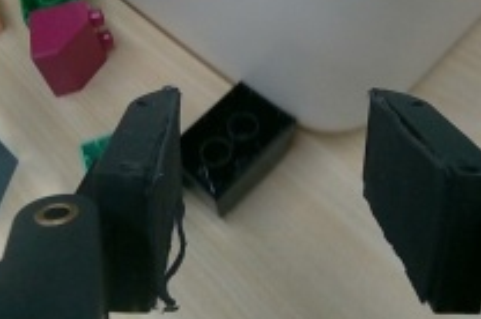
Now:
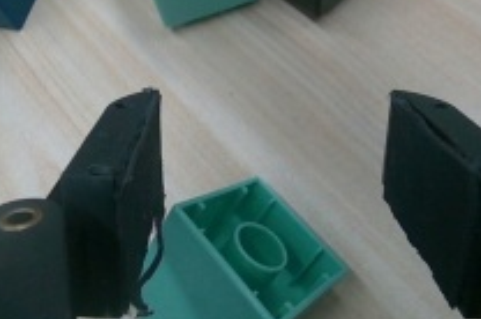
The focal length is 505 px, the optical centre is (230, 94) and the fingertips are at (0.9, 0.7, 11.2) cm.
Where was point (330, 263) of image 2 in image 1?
out of view
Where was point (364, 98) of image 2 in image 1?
[254, 284]
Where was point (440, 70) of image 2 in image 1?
[309, 259]
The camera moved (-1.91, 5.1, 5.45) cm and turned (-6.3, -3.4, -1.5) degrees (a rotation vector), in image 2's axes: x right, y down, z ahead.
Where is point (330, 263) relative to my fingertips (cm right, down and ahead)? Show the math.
Same point in image 1: out of view, so can't triangulate
Estimated depth: about 11.6 cm
Right of the camera = (x - centre x) * depth / focal length = (330 - 230) * 11.6 / 505 = 2.3 cm
Down from the camera = (y - centre y) * depth / focal length = (263 - 94) * 11.6 / 505 = 3.9 cm
Offset = (right, down, depth) - fingertips = (2.3, 3.9, 11.6) - (0.9, 0.7, 11.2) = (1.4, 3.2, 0.4) cm
Between the fingers? no
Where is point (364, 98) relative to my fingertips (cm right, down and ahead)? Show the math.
Same point in image 1: (254, 284)
Lens distortion: small
Corrected for the turn = (254, 284) rotated by (6.3, 3.4, 1.5) degrees = (279, 224)
Shift in y = 224 - 98 = 126 px
Pixels from centre = 224 - 94 = 130 px
Depth = (focal length * move down - pixels from centre * move ahead) / shift = (505 * 5.1 - 130 * 5.45) / 126 = (2575.5 - 708.5) / 126 = 1867 / 126 = 14.8 cm
Right of the camera = (x - centre x) * depth / focal length = (364 - 230) * 14.8 / 505 = 3.9 cm
Down from the camera = (y - centre y) * depth / focal length = (98 - 94) * 14.8 / 505 = 0.1 cm
Offset = (right, down, depth) - fingertips = (3.9, 0.1, 14.8) - (0.9, 0.7, 11.2) = (3.0, -0.6, 3.6) cm
Between the fingers? no
